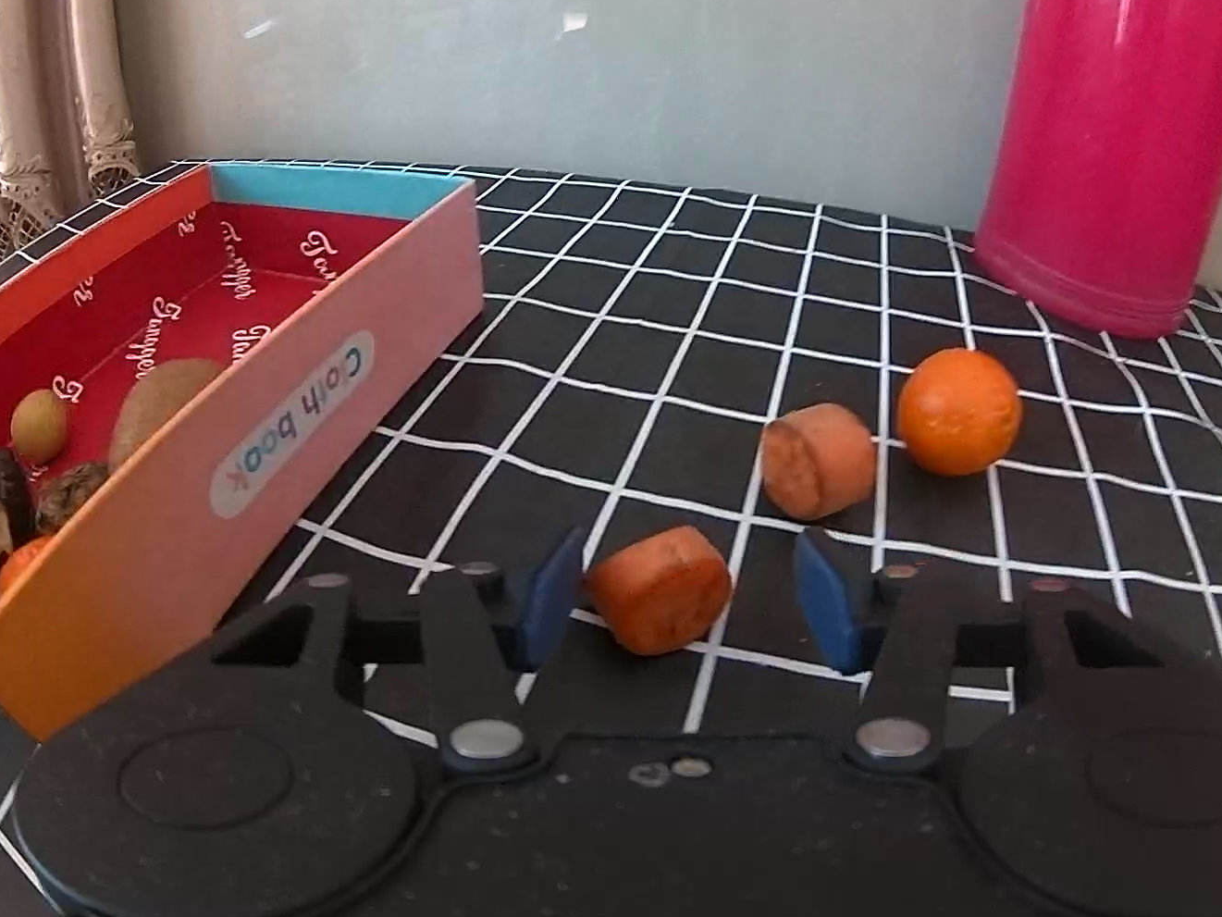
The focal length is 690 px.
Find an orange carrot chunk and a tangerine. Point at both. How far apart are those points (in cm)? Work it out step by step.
Orange carrot chunk: pixel (659, 588), depth: about 14.0 cm
Tangerine: pixel (959, 424), depth: about 19.2 cm
Offset in the image plane: about 9.1 cm
Depth offset = 19.2 - 14.0 = 5.2 cm
Total distance = sqrt(offset in the image plane^2 + depth offset^2) = sqrt(9.1^2 + 5.2^2) = 10.5 cm
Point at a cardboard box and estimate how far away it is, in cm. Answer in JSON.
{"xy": [275, 436], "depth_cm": 15.9}
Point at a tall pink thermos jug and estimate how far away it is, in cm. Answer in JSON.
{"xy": [1144, 56], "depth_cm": 23.8}
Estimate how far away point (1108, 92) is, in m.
0.256
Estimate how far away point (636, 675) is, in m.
0.149
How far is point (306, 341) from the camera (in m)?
0.166
